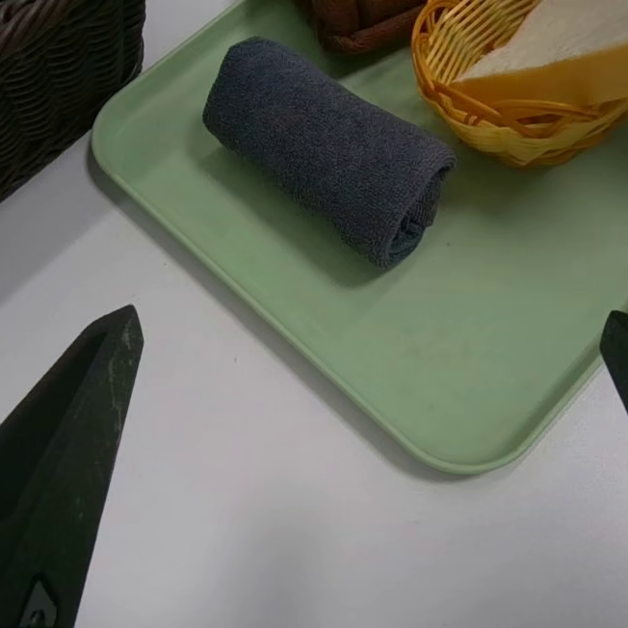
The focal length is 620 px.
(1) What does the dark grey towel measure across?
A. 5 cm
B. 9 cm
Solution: A. 5 cm
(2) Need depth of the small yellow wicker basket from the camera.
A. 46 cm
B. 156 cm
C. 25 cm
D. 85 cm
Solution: C. 25 cm
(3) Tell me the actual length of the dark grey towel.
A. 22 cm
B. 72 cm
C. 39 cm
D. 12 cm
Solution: D. 12 cm
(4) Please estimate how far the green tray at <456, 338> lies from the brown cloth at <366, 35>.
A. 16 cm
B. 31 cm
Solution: A. 16 cm
